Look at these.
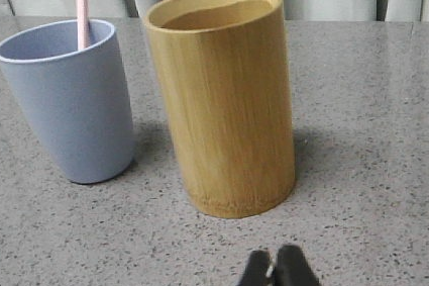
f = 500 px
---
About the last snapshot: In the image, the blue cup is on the left.
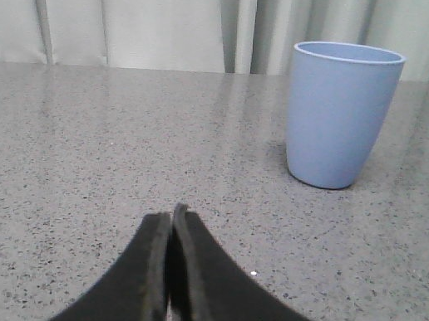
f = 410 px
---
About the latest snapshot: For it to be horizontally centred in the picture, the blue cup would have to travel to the left.
